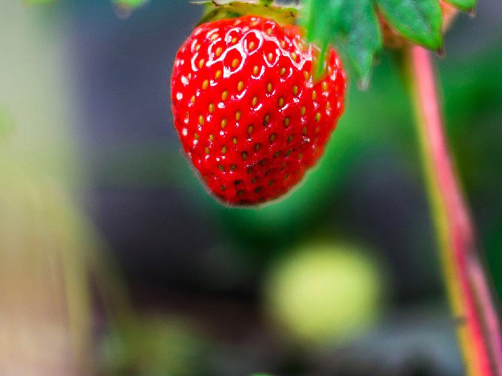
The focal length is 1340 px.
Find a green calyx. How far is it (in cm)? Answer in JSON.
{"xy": [249, 8], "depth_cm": 19.5}
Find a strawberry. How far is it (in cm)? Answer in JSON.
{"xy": [254, 103], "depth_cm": 19.0}
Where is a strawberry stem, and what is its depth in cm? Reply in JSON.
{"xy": [462, 265], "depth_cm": 20.6}
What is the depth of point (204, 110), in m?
0.192
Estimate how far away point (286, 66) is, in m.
0.190
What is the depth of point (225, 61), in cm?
19.0
